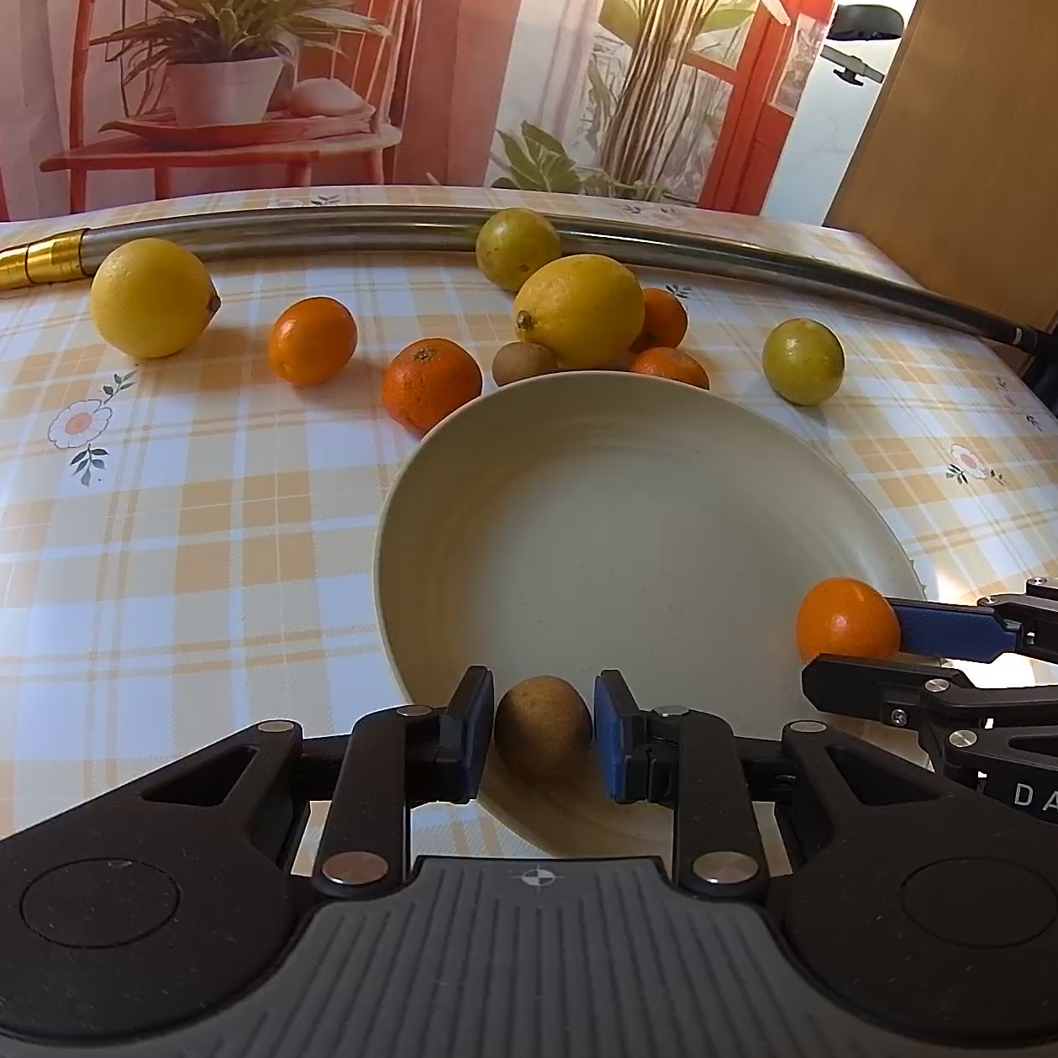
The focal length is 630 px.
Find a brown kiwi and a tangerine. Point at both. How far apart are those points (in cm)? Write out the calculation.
Brown kiwi: pixel (544, 726), depth ≈ 13.2 cm
Tangerine: pixel (432, 376), depth ≈ 22.8 cm
Difference across the image ≈ 10.8 cm
Depth difference = 22.8 - 13.2 = 9.6 cm
Straight-line distance = sqrt(difference across the image^2 + depth difference^2) = sqrt(10.8^2 + 9.6^2) = 14.4 cm
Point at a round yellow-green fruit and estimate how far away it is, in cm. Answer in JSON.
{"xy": [152, 293], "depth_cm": 21.7}
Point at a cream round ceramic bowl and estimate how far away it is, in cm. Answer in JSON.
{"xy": [581, 524], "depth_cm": 22.9}
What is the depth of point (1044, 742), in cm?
10.2
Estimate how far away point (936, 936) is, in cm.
4.3
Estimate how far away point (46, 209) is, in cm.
54.0
